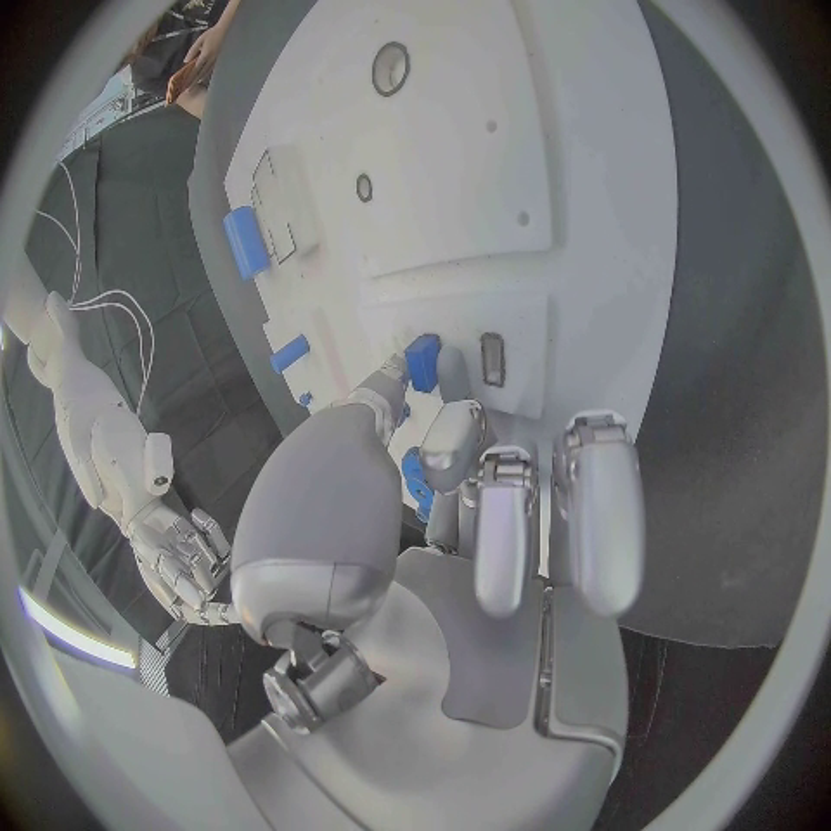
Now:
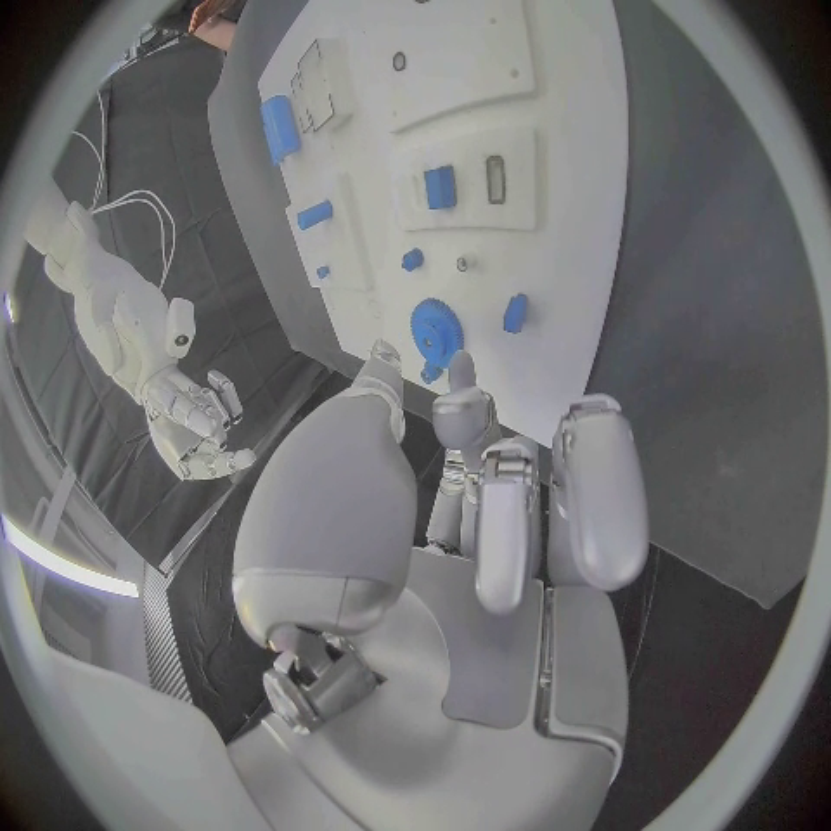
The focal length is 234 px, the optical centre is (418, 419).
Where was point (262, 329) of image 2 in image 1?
[252, 408]
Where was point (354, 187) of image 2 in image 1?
[329, 325]
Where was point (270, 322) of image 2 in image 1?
[261, 401]
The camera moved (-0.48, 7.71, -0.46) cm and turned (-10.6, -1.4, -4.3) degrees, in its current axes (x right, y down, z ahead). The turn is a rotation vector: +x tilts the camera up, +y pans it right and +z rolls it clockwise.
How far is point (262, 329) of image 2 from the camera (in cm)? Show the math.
Same point in image 1: (252, 408)
Lens distortion: too large to triangulate
Depth by eye ≈ 106.0 cm
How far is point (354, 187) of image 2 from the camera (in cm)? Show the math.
Same point in image 1: (329, 325)
Lens distortion: too large to triangulate
Depth by eye ≈ 18.6 cm
